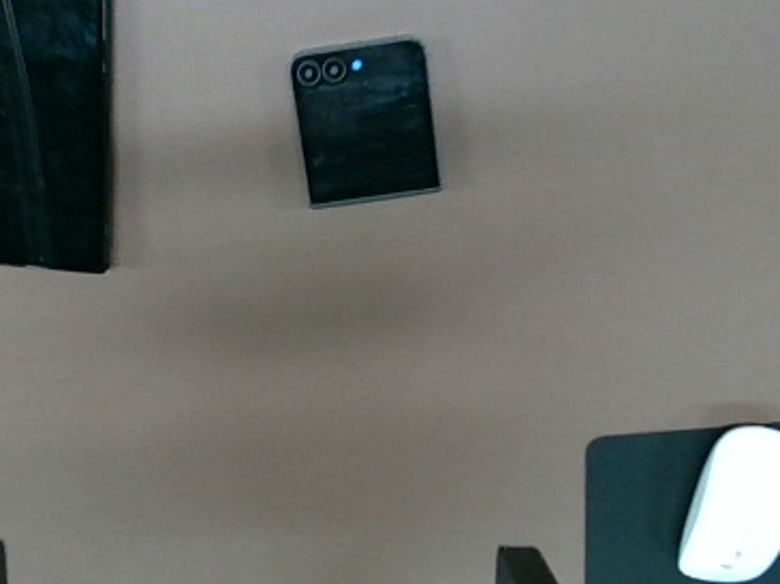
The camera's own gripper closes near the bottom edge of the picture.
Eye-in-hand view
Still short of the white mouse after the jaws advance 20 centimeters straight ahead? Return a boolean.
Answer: True
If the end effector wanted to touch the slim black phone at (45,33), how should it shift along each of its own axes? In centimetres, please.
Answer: 12.5 centimeters to the left, 15.1 centimeters up, 27.8 centimeters forward
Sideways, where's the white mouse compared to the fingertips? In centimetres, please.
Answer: 27.6 centimeters to the right
